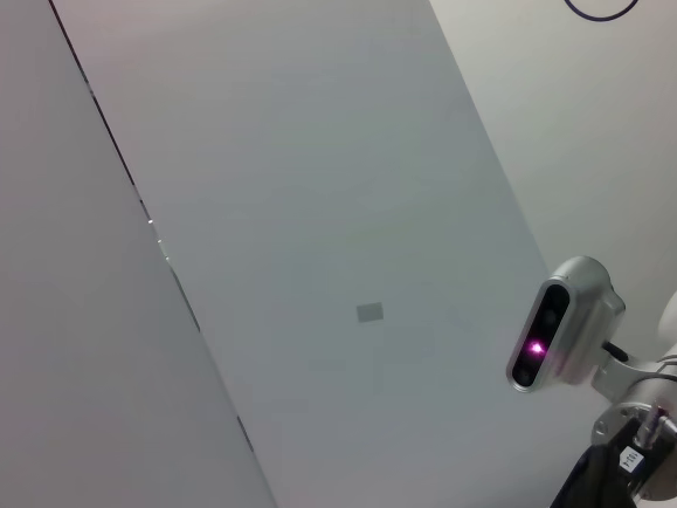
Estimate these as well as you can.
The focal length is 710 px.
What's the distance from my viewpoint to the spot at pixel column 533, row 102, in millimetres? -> ~928 mm
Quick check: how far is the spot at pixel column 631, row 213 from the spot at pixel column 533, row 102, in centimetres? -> ~19.0 cm
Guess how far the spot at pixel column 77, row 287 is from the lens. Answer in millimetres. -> ~674 mm
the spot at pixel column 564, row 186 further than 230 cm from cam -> no
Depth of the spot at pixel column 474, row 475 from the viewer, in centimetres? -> ~80.4 cm
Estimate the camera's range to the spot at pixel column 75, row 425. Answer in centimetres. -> ~59.9 cm
